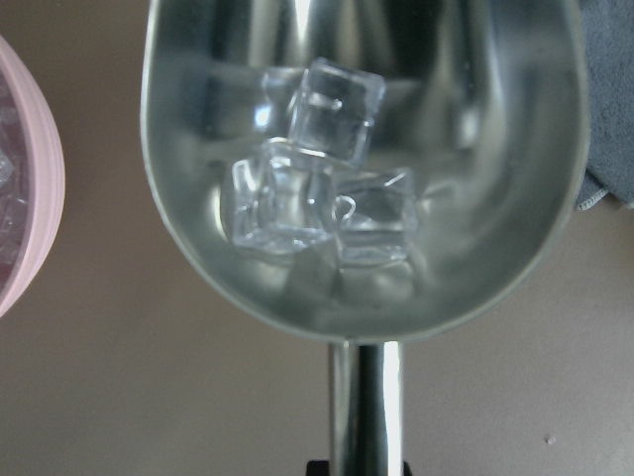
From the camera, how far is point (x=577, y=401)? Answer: ~12.8 inches
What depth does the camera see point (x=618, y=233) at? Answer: ~12.3 inches
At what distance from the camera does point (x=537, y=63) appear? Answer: ~7.3 inches
